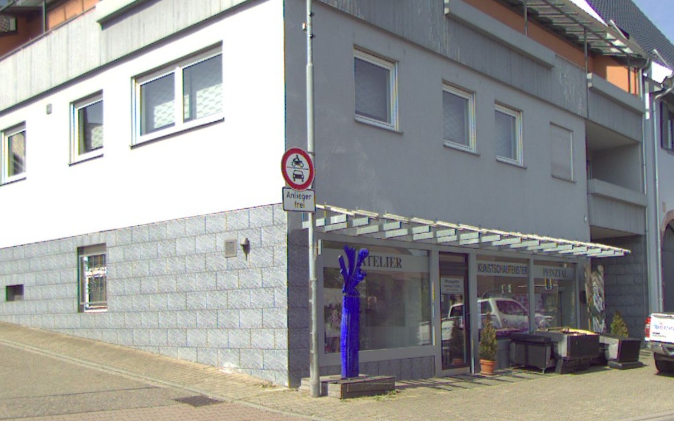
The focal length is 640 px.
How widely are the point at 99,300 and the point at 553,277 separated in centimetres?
1124

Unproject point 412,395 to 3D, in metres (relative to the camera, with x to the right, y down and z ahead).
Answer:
(1.09, 2.59, 9.26)

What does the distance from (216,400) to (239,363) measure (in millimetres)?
1889

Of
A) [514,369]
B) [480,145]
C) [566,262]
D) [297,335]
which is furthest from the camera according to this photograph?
[566,262]

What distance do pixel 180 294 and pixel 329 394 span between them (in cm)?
355

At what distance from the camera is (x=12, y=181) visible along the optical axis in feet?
48.0

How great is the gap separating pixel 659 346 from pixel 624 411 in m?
5.05

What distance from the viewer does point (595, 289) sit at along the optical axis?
16.4 meters

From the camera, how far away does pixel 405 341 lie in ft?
40.8

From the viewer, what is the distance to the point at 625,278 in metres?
19.9

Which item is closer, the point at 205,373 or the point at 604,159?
the point at 205,373

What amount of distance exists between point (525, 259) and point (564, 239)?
1974 millimetres

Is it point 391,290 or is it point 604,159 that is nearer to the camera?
point 391,290

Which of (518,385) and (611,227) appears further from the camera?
(611,227)

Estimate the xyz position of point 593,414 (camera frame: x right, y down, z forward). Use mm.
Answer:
(3479, 2672, 8721)

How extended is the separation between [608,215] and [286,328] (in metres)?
11.8

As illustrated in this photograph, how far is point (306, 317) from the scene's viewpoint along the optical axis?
381 inches

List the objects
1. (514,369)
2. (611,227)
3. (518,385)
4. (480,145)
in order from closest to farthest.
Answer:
(518,385) → (514,369) → (480,145) → (611,227)

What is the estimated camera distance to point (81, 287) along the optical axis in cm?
1282

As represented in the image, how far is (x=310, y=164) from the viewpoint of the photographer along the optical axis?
9361 millimetres

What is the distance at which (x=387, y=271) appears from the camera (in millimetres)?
12907

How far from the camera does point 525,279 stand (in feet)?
48.5

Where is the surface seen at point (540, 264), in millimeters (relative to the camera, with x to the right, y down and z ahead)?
(4727, 1252, 15349)
